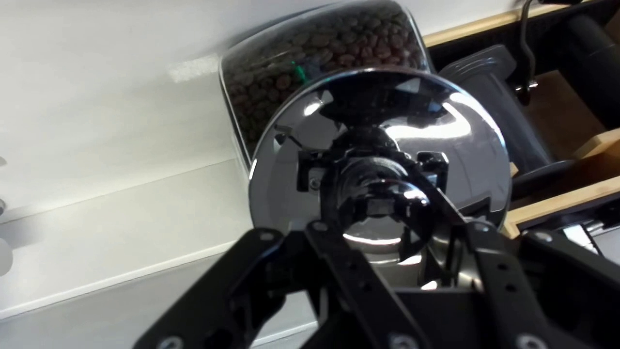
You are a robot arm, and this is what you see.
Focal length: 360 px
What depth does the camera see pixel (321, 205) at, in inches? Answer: It's 5.8 inches away.
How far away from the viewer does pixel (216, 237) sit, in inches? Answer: The depth is 15.0 inches.
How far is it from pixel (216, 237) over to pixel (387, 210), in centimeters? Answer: It's about 27.1 centimeters.
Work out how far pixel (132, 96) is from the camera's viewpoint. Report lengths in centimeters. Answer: 29.9 centimeters or so.
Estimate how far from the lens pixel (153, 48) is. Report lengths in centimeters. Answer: Somewhere near 26.6 centimeters.
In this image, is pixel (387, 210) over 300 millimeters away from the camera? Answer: nope
